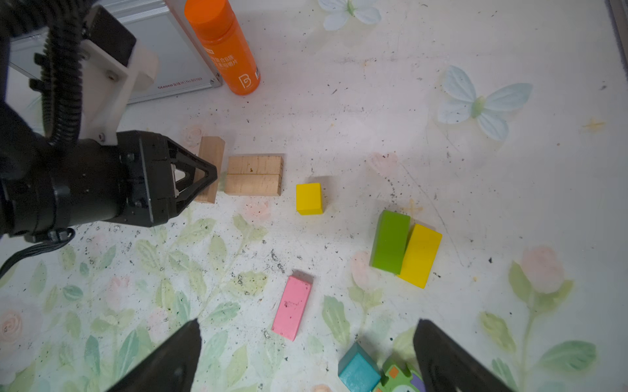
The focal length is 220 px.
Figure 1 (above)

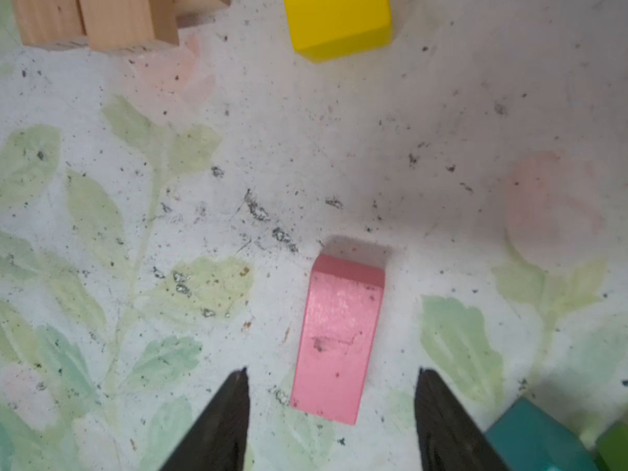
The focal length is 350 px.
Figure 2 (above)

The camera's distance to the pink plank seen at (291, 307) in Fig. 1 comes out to 25.1 centimeters.
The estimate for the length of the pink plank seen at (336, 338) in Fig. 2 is 6.2 centimeters.
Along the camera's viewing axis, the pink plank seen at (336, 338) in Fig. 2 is 13.7 centimeters out.
